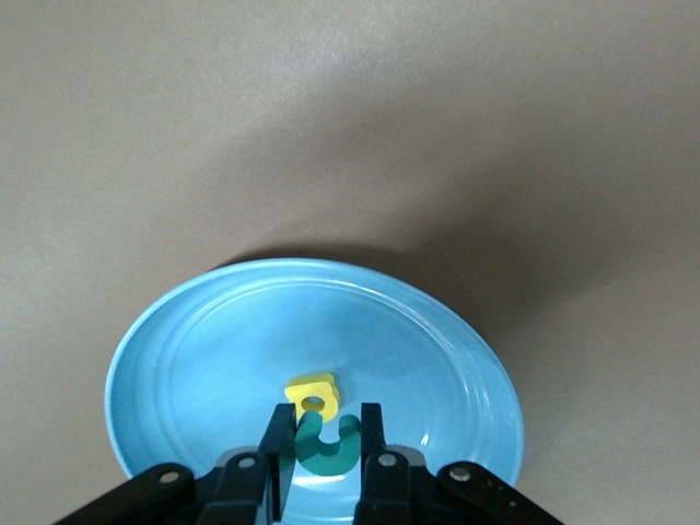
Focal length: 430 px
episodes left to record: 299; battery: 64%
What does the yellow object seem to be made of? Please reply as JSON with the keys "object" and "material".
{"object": "yellow object", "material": "foam or plastic"}
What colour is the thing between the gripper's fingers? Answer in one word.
Green
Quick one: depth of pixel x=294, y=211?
182 mm.
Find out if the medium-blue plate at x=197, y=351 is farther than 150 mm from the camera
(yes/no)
Yes.
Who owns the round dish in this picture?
Can't tell from the photo.
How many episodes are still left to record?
299 episodes
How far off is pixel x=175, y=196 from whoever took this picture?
183 mm.
